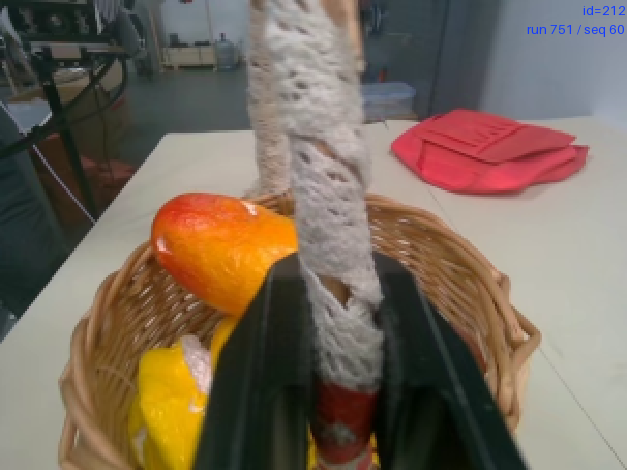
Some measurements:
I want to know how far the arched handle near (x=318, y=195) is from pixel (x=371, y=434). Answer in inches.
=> 1.8 inches
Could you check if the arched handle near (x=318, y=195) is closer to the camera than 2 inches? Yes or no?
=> no
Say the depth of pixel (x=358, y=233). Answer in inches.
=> 2.6 inches
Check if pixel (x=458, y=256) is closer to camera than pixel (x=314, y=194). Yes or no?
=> no
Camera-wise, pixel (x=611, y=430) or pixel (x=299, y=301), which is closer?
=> pixel (x=299, y=301)
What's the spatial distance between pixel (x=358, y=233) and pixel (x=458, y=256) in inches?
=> 7.0 inches
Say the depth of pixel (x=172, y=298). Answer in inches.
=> 9.0 inches
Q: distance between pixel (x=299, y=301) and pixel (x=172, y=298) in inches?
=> 7.2 inches
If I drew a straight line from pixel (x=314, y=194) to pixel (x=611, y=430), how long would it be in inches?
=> 10.4 inches
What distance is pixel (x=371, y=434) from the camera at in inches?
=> 2.8 inches
